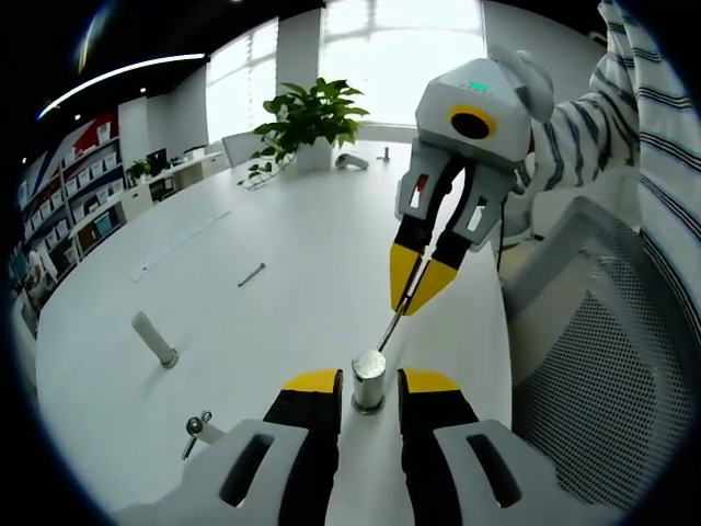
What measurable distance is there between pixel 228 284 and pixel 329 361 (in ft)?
0.598

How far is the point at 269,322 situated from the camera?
0.226m

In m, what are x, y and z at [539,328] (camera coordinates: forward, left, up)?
(0.216, -0.210, -0.072)

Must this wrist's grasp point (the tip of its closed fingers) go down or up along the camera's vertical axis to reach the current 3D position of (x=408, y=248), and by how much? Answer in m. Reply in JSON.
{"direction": "up", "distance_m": 0.072}

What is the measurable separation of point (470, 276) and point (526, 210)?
110.1cm

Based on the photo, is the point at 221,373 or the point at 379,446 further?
the point at 221,373

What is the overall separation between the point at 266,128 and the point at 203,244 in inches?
20.60

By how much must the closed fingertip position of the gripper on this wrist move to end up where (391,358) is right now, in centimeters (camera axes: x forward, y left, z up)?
(8.0, -2.0, -2.2)

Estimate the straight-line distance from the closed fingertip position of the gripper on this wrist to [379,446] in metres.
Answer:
0.072

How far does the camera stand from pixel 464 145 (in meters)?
0.124

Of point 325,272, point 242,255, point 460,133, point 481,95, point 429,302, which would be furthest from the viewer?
point 242,255

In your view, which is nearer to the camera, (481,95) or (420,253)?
(481,95)

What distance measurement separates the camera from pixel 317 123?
2.156ft

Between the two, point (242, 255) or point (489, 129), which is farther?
point (242, 255)

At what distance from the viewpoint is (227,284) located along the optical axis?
272 mm

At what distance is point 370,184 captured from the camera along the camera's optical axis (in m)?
0.620

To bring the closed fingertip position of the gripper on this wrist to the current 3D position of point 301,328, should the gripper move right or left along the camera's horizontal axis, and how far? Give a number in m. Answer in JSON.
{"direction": "left", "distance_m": 0.068}

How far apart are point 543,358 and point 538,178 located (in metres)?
0.197

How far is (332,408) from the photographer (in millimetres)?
72

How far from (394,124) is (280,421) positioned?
2.447 m

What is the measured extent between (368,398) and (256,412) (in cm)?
9.5

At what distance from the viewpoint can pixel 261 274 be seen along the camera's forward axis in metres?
0.291

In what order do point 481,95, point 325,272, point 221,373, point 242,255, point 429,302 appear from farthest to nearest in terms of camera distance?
point 242,255, point 325,272, point 429,302, point 221,373, point 481,95

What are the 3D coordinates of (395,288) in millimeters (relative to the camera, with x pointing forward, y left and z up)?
(165, -22, -15)

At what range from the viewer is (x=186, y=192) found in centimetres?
73.0

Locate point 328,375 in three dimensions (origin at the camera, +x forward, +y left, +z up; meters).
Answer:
(0.098, 0.017, -0.049)

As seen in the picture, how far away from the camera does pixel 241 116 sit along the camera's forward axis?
2.520 metres
